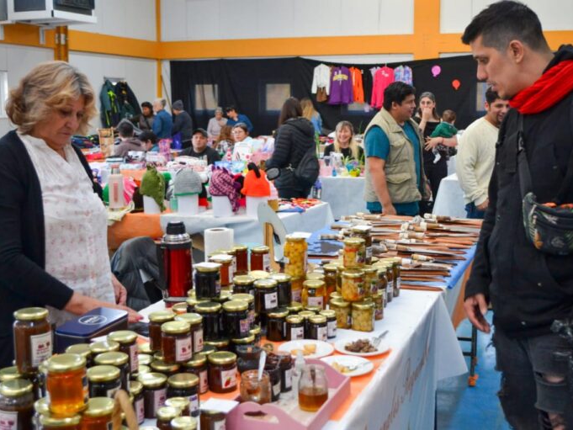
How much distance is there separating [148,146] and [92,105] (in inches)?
258

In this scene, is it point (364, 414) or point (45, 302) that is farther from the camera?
point (45, 302)

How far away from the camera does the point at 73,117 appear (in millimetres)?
2154

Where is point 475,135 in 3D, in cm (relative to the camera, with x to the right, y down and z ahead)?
(120, -51, 440)

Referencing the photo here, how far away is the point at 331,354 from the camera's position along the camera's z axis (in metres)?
1.98

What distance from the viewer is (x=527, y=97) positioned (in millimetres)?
1884

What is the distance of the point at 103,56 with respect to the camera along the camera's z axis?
1411 centimetres

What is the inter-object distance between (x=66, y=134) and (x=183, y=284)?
592mm

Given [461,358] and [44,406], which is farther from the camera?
[461,358]

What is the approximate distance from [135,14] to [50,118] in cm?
1402

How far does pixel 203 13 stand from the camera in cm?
1560

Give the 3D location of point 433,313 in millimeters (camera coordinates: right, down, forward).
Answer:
(553, 370, 2607)

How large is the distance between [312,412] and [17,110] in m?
1.28

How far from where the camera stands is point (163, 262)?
2239 millimetres

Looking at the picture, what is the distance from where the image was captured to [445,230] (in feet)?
12.7

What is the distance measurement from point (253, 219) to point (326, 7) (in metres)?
10.9

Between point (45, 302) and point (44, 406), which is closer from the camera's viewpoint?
point (44, 406)

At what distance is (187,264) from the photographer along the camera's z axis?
2187 millimetres

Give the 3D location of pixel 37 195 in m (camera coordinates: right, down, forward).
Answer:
(-0.74, -0.06, 2.07)

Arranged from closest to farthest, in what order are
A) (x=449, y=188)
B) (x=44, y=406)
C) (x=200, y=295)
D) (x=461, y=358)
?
(x=44, y=406) → (x=200, y=295) → (x=461, y=358) → (x=449, y=188)

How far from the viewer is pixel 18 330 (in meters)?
1.43

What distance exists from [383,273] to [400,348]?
1.36ft

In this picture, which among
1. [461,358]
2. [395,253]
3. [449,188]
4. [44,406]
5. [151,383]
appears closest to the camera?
[44,406]
